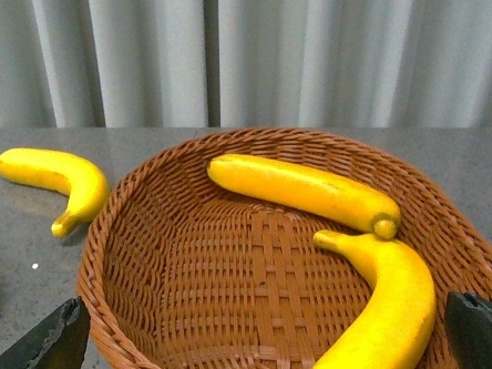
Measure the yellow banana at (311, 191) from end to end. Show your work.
Physical span: about 17.3 cm
Edges: (212, 160), (400, 219)
Span in pixels = sqrt((400 - 212)^2 + (219 - 160)^2) = 197 px
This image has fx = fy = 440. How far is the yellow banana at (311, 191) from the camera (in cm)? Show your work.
Distance = focal length * physical span / span in pixels = 440 * 17.3 / 197 = 38.6 cm
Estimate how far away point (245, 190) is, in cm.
40.7
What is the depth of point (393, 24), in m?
0.58
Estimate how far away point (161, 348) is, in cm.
27.4
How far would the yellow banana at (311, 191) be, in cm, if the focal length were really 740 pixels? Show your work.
Distance = focal length * physical span / span in pixels = 740 * 17.3 / 197 = 65.0 cm
